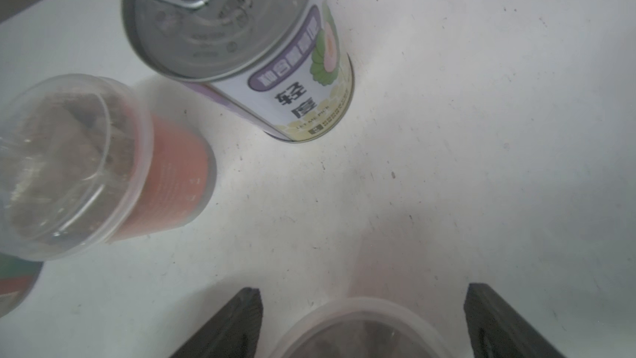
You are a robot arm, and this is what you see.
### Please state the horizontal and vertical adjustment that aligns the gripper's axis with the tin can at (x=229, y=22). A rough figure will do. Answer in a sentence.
To line the gripper up with the tin can at (x=229, y=22) in its own frame, it should move 4 cm left and 9 cm up.

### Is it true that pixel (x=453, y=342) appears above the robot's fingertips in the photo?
No.

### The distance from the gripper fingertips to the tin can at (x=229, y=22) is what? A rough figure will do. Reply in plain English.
Straight-line range from the fingertips to the tin can at (x=229, y=22): 10 cm.

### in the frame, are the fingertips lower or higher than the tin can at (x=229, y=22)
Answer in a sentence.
The fingertips are lower in the frame.

